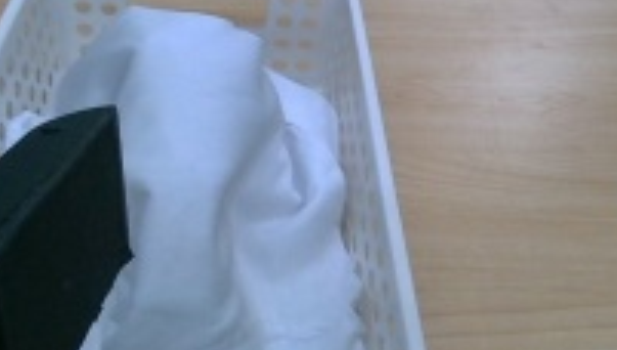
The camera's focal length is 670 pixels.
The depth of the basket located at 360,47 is 32.0 centimetres.
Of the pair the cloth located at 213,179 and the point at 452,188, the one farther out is the point at 452,188.
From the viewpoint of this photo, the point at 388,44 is 45.0 centimetres away.
